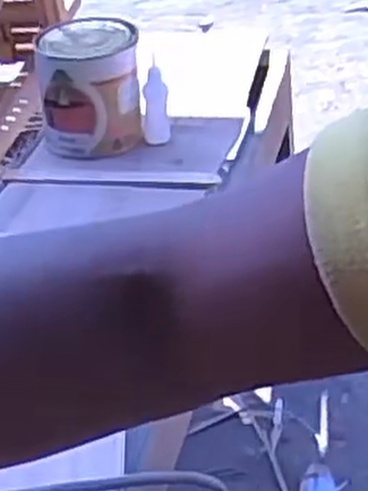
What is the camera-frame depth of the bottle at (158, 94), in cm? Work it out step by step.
Edge pixels: (153, 54), (158, 145)
Real size across the view ≈ 9.2 cm
Size in pixels = √((158 − 153)² + (145 − 54)²) = 91 px
Focal length ≈ 870 px
Distance = focal length × real size / size in pixels = 870 × 9.2 / 91 = 88.0 cm
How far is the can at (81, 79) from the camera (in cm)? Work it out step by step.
Edge pixels: (88, 16), (88, 158)
Real size across the view ≈ 14.2 cm
Size in pixels = 158 − 16 = 142 px
Distance = focal length × real size / size in pixels = 870 × 14.2 / 142 = 87.0 cm
